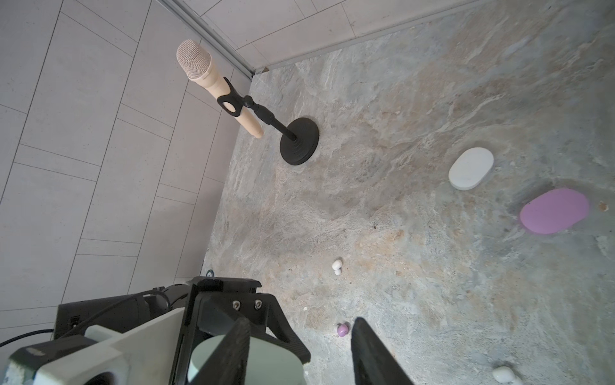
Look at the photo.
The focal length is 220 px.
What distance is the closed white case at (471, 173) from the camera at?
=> Somewhere near 0.31 metres.
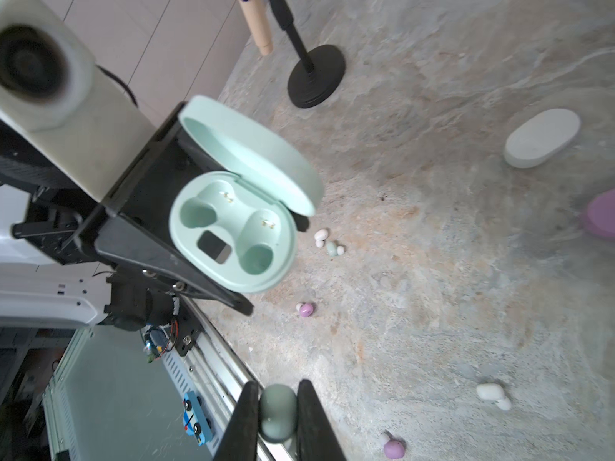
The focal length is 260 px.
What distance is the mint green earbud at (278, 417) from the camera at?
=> Somewhere near 0.07 metres.
